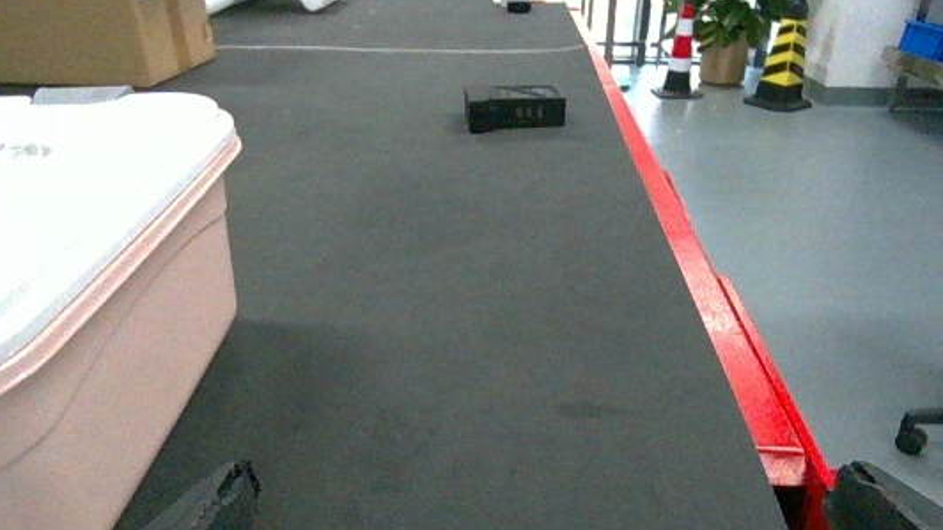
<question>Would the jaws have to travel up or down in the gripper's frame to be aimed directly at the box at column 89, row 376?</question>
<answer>down</answer>
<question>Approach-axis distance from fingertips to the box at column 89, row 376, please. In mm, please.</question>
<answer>177</answer>
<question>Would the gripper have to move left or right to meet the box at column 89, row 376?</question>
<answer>left</answer>
